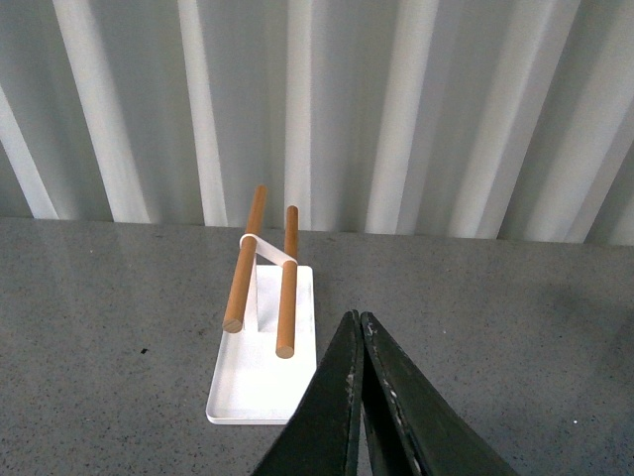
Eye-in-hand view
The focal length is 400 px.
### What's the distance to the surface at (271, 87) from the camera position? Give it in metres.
0.587

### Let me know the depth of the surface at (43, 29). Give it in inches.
21.7

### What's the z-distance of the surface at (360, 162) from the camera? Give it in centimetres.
65.0

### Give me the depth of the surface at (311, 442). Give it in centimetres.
5.9

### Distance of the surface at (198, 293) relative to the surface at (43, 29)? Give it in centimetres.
43.2

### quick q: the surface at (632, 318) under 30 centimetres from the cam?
No.

